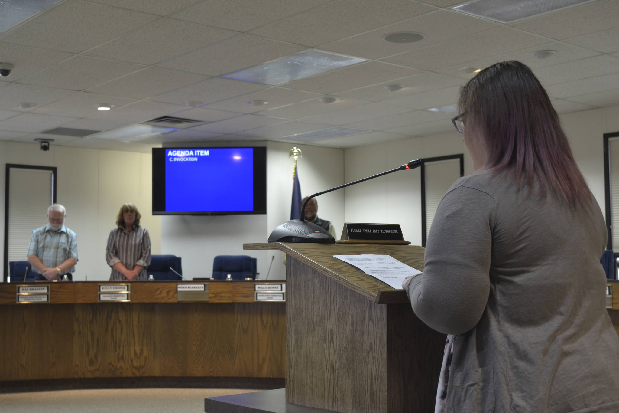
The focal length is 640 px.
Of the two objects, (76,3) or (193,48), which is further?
(193,48)

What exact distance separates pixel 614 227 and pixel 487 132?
656 centimetres

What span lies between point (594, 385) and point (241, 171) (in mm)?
7811

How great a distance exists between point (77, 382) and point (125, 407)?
838 millimetres

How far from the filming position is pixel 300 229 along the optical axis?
178 centimetres

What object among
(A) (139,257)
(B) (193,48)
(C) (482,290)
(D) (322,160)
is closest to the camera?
(C) (482,290)

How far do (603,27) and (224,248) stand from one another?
5994 mm

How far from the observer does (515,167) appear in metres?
1.13

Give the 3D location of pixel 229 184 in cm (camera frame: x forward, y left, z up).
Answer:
(872, 109, 31)

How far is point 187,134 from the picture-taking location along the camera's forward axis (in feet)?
27.9

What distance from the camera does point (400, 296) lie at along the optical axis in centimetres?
136

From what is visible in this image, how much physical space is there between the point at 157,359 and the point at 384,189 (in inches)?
194

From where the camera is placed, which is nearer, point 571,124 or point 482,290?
point 482,290

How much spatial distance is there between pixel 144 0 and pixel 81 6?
425 millimetres

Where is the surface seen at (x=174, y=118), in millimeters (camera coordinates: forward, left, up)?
(7418, 1569, 1028)

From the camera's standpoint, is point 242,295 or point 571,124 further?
point 571,124

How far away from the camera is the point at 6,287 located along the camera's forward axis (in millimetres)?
5176

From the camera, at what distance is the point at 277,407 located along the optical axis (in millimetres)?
1608

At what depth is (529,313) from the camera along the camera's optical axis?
108cm

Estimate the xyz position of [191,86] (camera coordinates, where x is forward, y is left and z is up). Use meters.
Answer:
(5.91, 1.10, 1.11)

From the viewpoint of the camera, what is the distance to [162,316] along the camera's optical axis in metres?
5.43

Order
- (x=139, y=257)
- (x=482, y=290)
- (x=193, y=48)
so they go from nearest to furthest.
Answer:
(x=482, y=290) → (x=193, y=48) → (x=139, y=257)

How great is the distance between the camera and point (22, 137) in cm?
867
